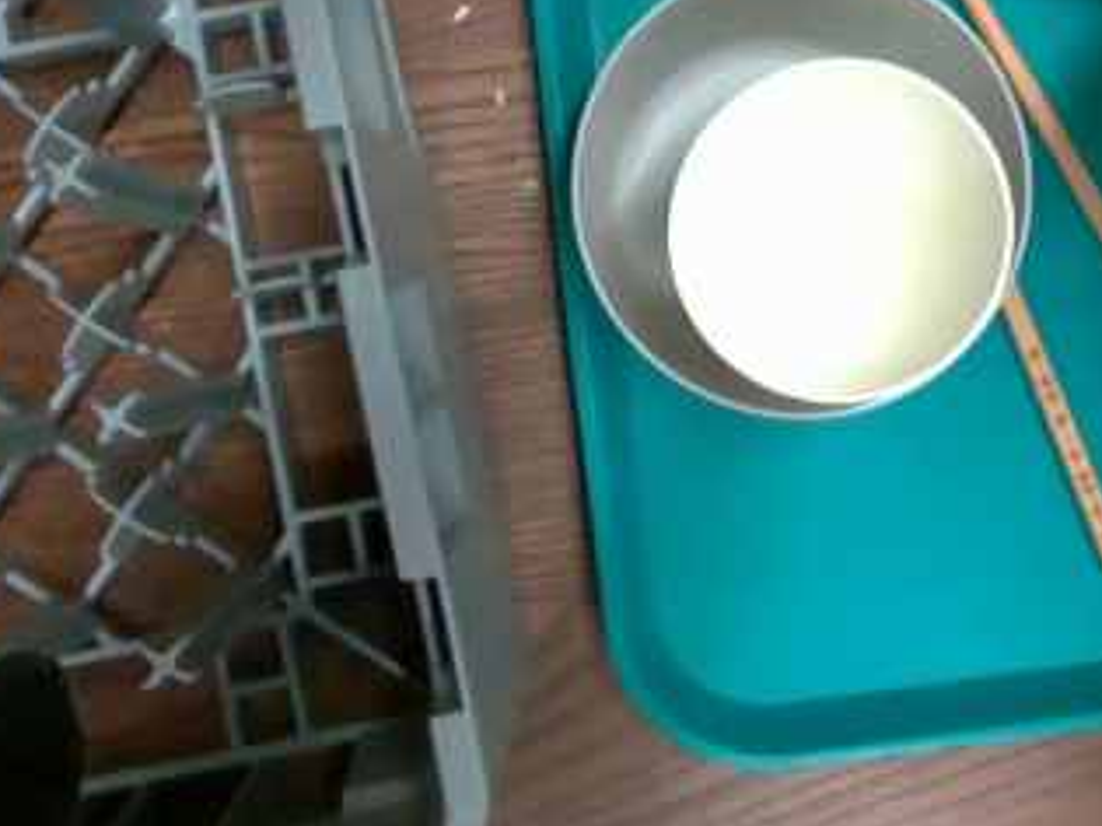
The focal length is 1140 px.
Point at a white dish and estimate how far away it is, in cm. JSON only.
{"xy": [844, 194], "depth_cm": 25.4}
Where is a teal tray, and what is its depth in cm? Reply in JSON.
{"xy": [858, 596], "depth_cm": 34.2}
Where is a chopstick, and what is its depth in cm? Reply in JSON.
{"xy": [1037, 365], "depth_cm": 34.1}
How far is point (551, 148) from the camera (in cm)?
32.4
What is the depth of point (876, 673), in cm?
34.2
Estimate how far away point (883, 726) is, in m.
0.33
